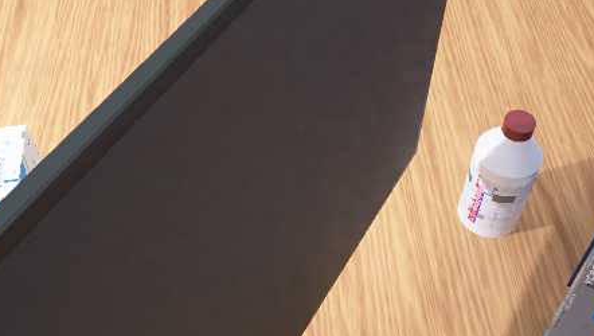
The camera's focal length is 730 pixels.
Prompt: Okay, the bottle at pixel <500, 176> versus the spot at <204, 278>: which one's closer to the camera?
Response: spot at <204, 278>

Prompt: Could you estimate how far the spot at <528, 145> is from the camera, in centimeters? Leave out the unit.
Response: 70.5

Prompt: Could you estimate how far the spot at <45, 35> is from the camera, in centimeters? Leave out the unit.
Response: 99.8

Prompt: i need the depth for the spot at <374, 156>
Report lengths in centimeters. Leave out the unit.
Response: 53.0

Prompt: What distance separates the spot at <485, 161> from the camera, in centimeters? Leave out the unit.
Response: 71.9

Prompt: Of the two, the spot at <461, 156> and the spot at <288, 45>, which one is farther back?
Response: spot at <461, 156>

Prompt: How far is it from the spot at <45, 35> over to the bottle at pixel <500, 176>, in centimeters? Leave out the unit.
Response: 63.8

